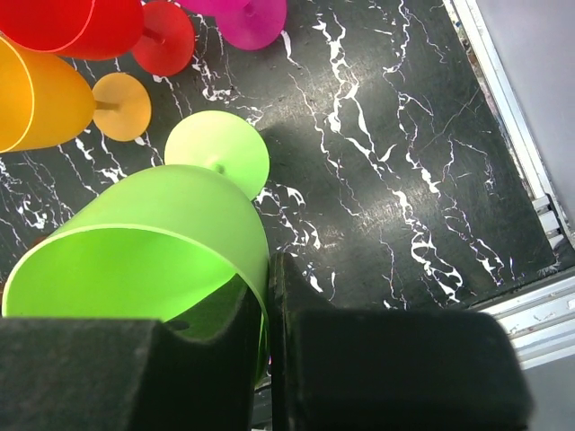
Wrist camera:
the depth at point (365, 119) (centimetres)? Just the number. Answer: 36.7
Give the depth of point (44, 83) relative to the camera. (in centimetres) Just the number. Answer: 24.5
Give the depth of point (514, 278) relative to the camera. (in centimetres) Just the number. Answer: 38.4
Point (380, 111) is how far from the camera (centimetres)? Just the number. Answer: 36.3
Checking: how far is point (404, 101) from my camera right now (centimetres)? Just the number. Answer: 35.7
Estimate the camera's range to point (533, 189). (in centimetres) Just the number. Answer: 35.9
Does point (60, 40) sit beyond the 50 cm mark from the camera? Reply YES or NO. Answer: NO
